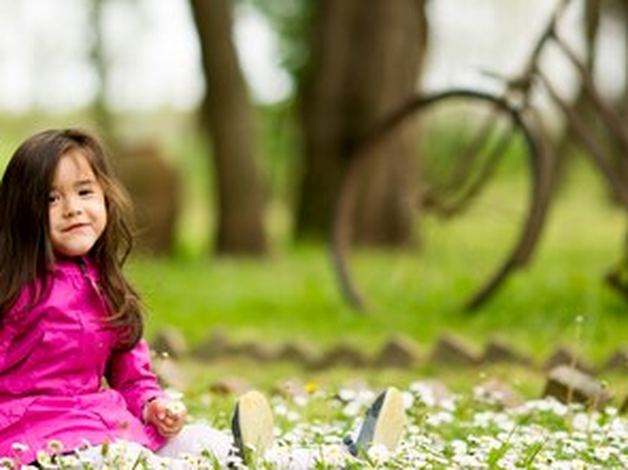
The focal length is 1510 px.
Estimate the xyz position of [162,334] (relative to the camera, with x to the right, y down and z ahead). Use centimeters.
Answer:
(-70, 46, 692)

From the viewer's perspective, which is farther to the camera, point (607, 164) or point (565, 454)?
point (607, 164)

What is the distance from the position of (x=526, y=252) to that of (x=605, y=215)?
1310 centimetres

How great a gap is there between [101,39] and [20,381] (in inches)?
917

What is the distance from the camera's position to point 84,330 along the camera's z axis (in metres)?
4.19

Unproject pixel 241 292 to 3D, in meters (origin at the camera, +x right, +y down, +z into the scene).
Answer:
(-0.46, 0.37, 9.59)

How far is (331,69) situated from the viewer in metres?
13.4

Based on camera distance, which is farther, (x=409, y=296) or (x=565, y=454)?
(x=409, y=296)

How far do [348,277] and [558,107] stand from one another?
150 centimetres

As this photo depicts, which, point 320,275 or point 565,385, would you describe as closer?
point 565,385

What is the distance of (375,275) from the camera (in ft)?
33.8

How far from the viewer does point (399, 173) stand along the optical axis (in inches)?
525

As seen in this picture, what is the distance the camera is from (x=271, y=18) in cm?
2227

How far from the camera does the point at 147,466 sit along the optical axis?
3762mm

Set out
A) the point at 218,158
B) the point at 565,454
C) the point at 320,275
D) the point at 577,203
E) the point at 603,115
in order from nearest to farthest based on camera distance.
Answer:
the point at 565,454, the point at 603,115, the point at 320,275, the point at 218,158, the point at 577,203

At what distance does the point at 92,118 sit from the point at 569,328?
70.1ft

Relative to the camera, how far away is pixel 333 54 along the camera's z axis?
13.3 m

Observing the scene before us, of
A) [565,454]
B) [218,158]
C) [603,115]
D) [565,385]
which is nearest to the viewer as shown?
[565,454]

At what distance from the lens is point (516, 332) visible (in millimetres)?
7405

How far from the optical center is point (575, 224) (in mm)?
18346

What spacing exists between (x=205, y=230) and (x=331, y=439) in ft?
53.6

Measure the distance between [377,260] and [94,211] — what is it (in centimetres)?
748

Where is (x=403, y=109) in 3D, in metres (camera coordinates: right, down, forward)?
(0.48, -0.67, 8.10)
